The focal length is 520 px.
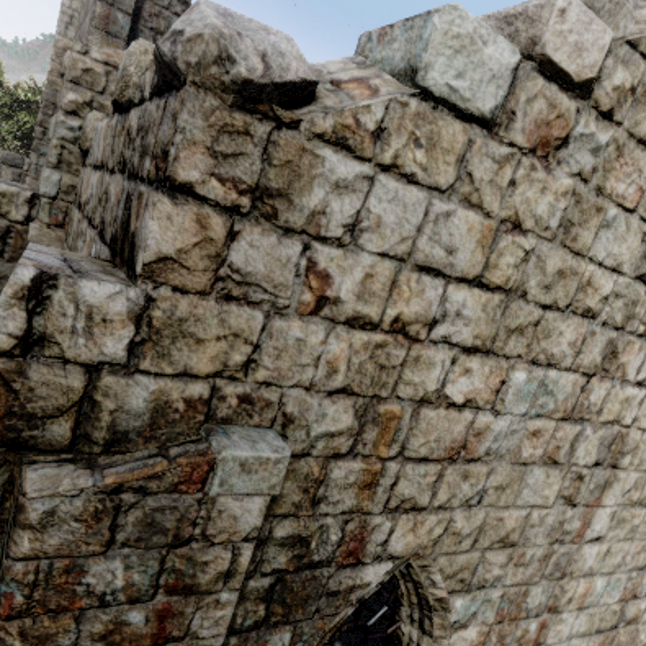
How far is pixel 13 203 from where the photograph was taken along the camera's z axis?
6.53 m

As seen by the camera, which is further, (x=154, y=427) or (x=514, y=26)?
(x=514, y=26)

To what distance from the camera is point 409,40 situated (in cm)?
316

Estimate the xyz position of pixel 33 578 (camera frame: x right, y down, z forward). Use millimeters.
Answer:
(-1374, 1214, 2447)

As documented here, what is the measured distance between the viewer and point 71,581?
8.36 ft

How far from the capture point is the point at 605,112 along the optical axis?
12.6 feet

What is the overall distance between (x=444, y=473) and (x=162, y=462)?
2.48m

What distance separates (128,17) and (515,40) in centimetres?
895

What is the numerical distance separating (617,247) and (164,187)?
3763 millimetres

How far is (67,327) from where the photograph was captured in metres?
2.51

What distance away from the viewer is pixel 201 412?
2998mm

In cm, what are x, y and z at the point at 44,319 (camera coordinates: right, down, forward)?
(-130, -1, 245)

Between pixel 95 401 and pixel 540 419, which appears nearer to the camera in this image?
pixel 95 401

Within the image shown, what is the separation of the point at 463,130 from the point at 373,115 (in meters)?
0.68

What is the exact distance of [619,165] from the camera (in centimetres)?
410

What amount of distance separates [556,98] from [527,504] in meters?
3.64

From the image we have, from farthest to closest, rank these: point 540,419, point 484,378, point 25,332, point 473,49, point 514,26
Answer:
point 540,419, point 484,378, point 514,26, point 473,49, point 25,332

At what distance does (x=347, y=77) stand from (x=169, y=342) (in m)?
1.93

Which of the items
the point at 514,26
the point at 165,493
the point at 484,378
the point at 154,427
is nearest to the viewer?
the point at 165,493

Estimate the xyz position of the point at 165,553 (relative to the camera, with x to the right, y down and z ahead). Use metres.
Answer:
(-0.84, 1.24, 2.77)

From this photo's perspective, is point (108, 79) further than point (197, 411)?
Yes

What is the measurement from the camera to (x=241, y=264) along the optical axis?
285cm

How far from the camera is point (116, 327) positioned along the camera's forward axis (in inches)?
103
